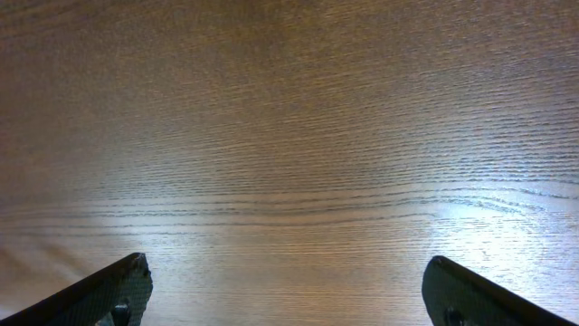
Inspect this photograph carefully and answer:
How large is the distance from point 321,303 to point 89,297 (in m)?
0.22

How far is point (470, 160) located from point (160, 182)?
223 mm

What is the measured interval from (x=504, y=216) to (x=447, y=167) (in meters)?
0.05

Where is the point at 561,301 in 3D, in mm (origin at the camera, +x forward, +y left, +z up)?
(209, -197, -100)

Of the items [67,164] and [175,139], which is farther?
[67,164]

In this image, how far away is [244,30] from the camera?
0.580 feet

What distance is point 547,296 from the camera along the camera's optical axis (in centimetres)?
21.0

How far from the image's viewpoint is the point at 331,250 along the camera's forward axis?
0.23m

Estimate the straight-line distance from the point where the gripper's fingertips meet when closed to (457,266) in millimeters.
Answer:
50

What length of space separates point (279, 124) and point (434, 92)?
3.79 inches

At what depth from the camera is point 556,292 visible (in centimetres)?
20.7

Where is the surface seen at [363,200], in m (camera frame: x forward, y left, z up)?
(0.207, -0.054, -0.027)

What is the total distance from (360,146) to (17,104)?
26.7 cm

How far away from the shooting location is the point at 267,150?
0.20 metres

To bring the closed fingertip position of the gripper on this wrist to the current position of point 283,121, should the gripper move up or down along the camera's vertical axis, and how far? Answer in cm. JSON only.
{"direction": "up", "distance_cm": 6.1}

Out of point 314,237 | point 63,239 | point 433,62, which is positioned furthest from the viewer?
point 63,239

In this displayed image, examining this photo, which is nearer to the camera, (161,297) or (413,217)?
(413,217)

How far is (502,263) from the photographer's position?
206mm

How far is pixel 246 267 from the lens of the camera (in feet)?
0.83

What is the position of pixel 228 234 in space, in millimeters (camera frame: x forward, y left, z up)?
(242, 48, -60)

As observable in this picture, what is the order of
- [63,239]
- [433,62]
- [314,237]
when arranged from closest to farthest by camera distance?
[433,62], [314,237], [63,239]

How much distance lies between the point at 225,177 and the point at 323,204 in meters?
0.07

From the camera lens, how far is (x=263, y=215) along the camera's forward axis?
0.748 feet

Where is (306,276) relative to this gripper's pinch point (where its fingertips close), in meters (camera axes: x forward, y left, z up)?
(0.150, -0.016, -0.061)

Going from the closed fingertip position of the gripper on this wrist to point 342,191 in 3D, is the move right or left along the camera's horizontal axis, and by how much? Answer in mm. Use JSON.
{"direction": "right", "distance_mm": 39}

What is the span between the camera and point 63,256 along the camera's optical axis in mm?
295
